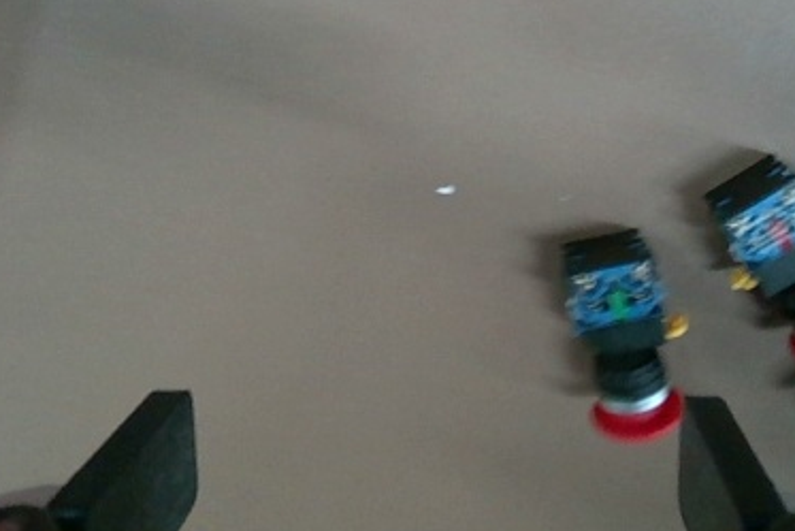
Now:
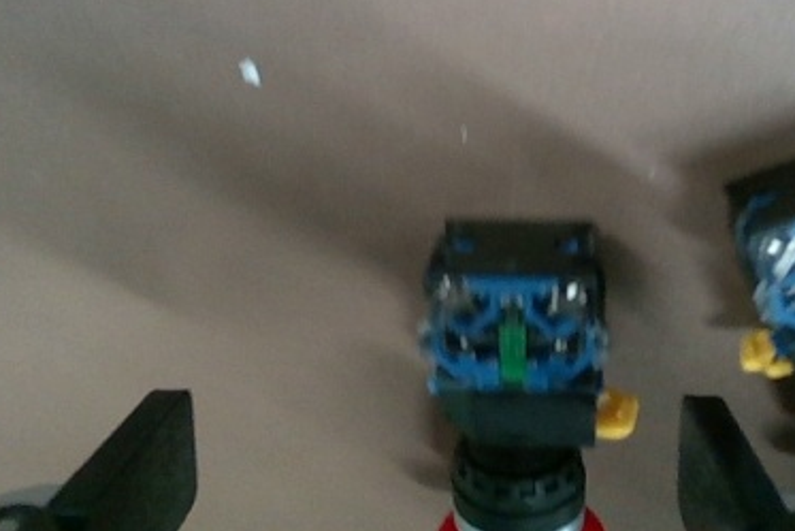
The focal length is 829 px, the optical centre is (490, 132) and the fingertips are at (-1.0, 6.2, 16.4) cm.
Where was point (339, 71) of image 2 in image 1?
[493, 181]
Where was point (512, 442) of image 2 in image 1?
[625, 350]
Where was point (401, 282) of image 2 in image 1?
[546, 281]
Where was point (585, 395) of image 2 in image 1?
[656, 319]
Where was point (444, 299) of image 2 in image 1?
[577, 286]
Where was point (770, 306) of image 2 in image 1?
[737, 253]
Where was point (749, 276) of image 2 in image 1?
[725, 240]
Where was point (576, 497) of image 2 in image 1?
[662, 373]
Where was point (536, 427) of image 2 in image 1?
[635, 340]
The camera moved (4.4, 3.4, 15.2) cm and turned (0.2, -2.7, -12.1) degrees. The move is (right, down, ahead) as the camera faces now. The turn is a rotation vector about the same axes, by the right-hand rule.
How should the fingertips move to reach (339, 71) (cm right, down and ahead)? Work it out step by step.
Same point in image 1: (493, 181)
Lens distortion: small
Without the rotation = (493, 181) rotated by (-0.2, 2.7, 12.1) degrees = (521, 188)
Shift in x = 521 - 339 = 182 px
Pixels from centre = 521 - 490 = 31 px
Depth = (focal length * move right - pixels from centre * move ahead) / shift = (829 * 4.4 - 31 * 15.2) / 182 = (3647.6 - 471.2) / 182 = 3176.4 / 182 = 17.5 cm
Right of the camera = (x - centre x) * depth / focal length = (339 - 490) * 17.5 / 829 = -3.2 cm
Down from the camera = (y - centre y) * depth / focal length = (71 - 132) * 17.5 / 829 = -1.3 cm
From the fingertips = (right, down, depth) - fingertips = (-3.2, -1.3, 17.5) - (-1.0, 6.2, 16.4) = (-2.2, -7.5, 1.1) cm
Would closing now pinch that exact spot? no
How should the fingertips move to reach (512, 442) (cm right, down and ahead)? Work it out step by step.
Same point in image 1: (625, 350)
Lens distortion: small
Without the rotation = (625, 350) rotated by (-0.2, 2.7, 12.1) degrees = (616, 383)
Shift in x = 616 - 512 = 104 px
Pixels from centre = 616 - 490 = 126 px
Depth = (focal length * move right - pixels from centre * move ahead) / shift = (829 * 4.4 - 126 * 15.2) / 104 = (3647.6 - 1915.2) / 104 = 1732.4 / 104 = 16.7 cm
Right of the camera = (x - centre x) * depth / focal length = (512 - 490) * 16.7 / 829 = 0.4 cm
Down from the camera = (y - centre y) * depth / focal length = (442 - 132) * 16.7 / 829 = 6.2 cm
From the fingertips = (right, down, depth) - fingertips = (0.4, 6.2, 16.7) - (-1.0, 6.2, 16.4) = (1.4, 0.0, 0.3) cm
Would closing now pinch that exact spot? yes
